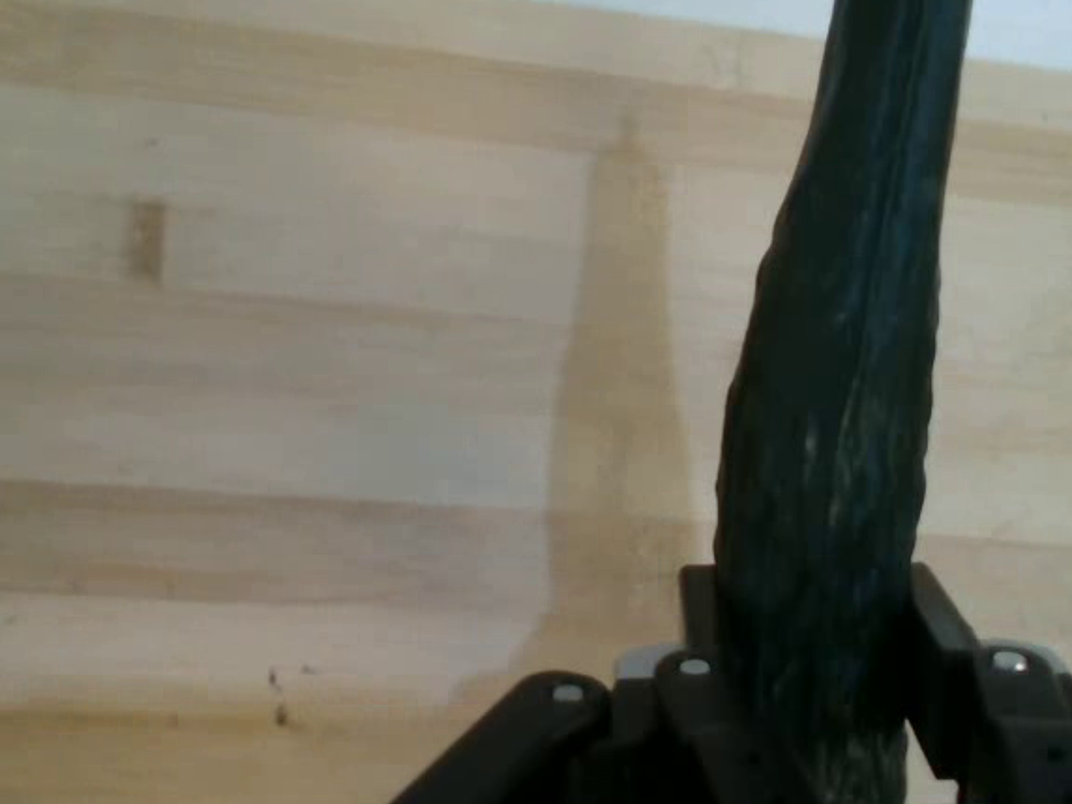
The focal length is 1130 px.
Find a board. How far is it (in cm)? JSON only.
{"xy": [280, 418], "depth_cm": 26.8}
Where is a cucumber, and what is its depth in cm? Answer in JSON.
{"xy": [844, 398], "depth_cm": 15.5}
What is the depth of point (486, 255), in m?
0.291
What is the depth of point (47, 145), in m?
0.277
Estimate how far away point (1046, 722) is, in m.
0.115
